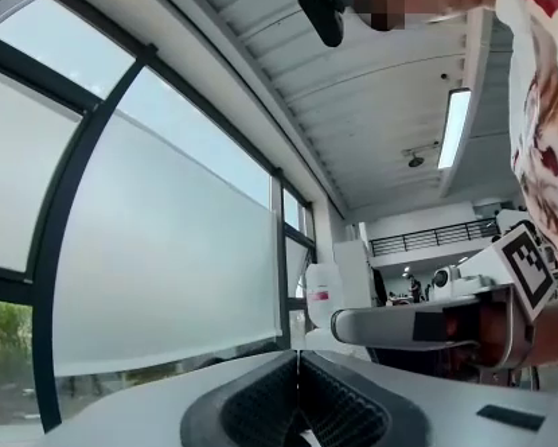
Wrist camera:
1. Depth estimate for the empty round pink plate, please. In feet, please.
No empty round pink plate in view, so I can't say.
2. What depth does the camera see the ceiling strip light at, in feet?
5.6 feet from the camera.
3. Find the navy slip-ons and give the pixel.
The camera can't see the navy slip-ons from here.
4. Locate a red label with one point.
317,295
